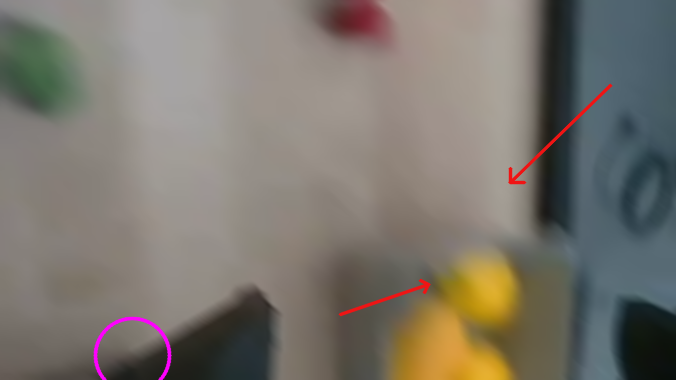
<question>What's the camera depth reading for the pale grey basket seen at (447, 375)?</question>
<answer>14.2 inches.</answer>
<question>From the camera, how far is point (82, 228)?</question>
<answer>11.4 inches.</answer>
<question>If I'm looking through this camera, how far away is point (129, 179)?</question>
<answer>11.7 inches.</answer>
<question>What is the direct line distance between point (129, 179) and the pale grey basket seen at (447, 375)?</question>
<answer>8.6 inches.</answer>
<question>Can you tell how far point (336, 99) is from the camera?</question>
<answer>13.9 inches.</answer>
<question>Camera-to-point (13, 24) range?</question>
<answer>10.5 inches.</answer>
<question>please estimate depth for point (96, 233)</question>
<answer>11.5 inches.</answer>
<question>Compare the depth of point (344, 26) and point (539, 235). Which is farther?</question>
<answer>Point (539, 235).</answer>
